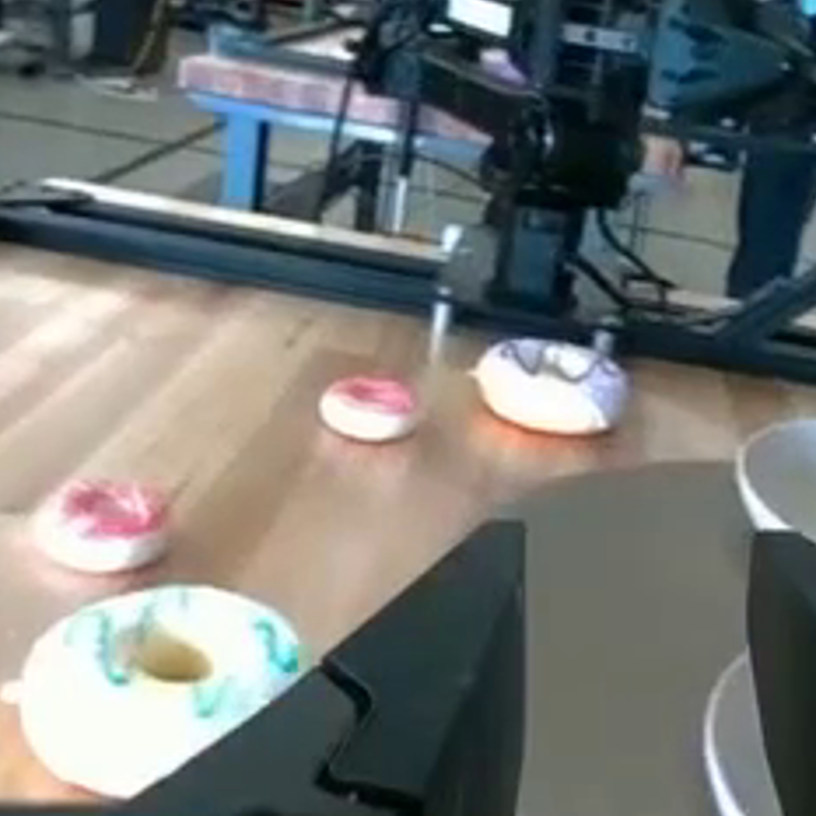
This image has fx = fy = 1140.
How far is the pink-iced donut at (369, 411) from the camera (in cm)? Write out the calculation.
Physical size ≈ 5.1 cm
Opposite edges: (320, 409), (418, 409)
Apparent size = 418 − 320 = 98 px
Distance from the camera = focal length × physical size / apparent size = 1140 × 5.1 / 98 = 59.3 cm
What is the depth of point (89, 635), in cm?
35.5
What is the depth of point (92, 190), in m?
0.896
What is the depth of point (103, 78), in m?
5.256
